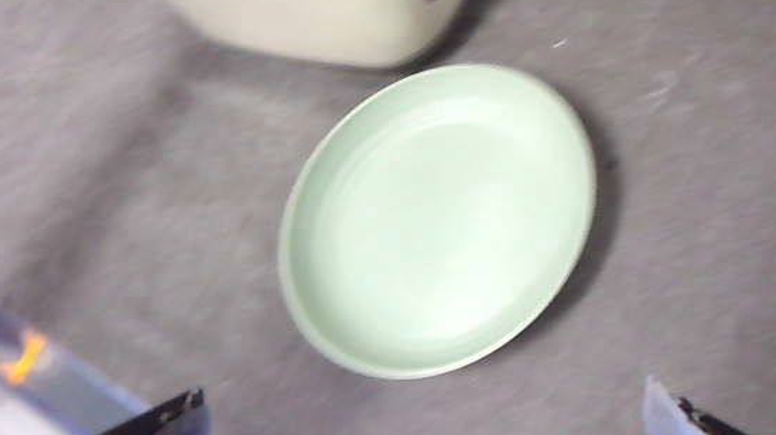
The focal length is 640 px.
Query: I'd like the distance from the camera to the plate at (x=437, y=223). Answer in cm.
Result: 39.3
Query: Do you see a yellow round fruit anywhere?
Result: nope
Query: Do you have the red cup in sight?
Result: nope
